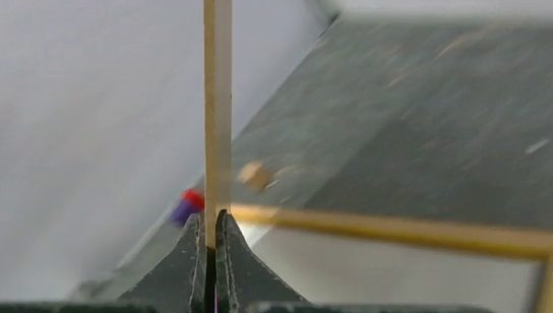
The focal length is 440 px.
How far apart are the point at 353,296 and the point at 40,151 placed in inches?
22.41

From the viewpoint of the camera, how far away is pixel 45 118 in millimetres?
697

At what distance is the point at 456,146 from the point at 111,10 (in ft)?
1.823

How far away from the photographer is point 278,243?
1.797 feet

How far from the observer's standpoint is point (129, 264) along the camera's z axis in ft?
2.473

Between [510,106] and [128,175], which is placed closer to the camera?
[510,106]

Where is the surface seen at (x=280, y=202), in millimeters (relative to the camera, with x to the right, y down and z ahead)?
(3, 63, 603)

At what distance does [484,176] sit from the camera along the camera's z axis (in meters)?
0.446

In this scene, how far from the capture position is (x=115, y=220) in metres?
0.806

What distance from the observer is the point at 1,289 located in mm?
740

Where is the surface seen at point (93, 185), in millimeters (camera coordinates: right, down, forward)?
(-336, 53, 768)

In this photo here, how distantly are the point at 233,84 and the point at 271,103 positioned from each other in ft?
0.328

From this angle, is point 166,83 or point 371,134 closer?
point 371,134

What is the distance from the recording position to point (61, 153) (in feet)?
2.380

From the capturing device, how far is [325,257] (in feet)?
1.597

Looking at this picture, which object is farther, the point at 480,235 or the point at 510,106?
the point at 510,106

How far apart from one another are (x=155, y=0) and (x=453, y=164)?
1.755 feet

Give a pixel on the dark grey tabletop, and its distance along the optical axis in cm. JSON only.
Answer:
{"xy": [450, 101], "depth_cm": 53.4}

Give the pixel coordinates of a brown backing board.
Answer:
(216, 80)
